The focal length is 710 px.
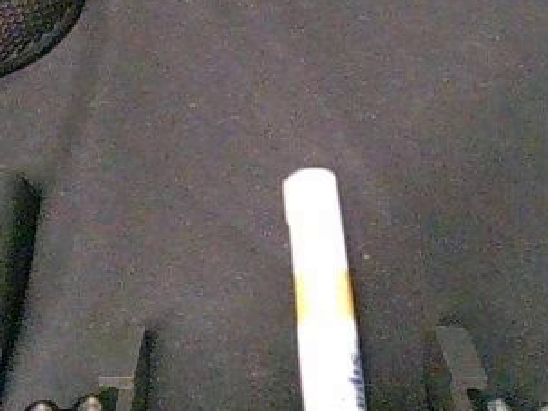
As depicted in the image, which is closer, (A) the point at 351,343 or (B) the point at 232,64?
(A) the point at 351,343

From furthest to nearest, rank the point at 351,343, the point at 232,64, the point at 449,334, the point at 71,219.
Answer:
the point at 232,64, the point at 71,219, the point at 351,343, the point at 449,334

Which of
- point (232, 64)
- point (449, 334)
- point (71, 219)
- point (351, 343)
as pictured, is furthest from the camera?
point (232, 64)

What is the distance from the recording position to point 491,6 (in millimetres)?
247

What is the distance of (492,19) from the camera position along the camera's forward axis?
24.5cm

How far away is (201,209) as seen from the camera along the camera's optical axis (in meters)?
0.207

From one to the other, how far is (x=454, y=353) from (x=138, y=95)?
124 millimetres

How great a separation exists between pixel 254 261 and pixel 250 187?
0.023 meters

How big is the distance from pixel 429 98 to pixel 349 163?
0.037m

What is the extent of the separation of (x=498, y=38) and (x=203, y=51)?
0.332 ft

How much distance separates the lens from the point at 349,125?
22.2 cm

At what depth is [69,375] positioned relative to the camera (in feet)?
0.609

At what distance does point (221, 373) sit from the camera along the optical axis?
0.189m

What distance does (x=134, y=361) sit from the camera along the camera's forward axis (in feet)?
0.500

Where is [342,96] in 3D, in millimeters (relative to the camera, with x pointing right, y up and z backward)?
(22, 35, -227)

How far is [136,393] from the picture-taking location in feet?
0.490

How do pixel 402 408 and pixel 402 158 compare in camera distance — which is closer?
pixel 402 408

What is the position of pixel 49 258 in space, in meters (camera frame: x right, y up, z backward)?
(-0.062, -0.014, -0.198)

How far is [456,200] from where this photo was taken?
0.703 feet

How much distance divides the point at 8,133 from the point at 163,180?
0.050 m

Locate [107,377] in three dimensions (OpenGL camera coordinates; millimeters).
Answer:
(-34, -35, -149)

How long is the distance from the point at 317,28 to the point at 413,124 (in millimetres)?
47

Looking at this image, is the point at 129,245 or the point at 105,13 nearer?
the point at 129,245
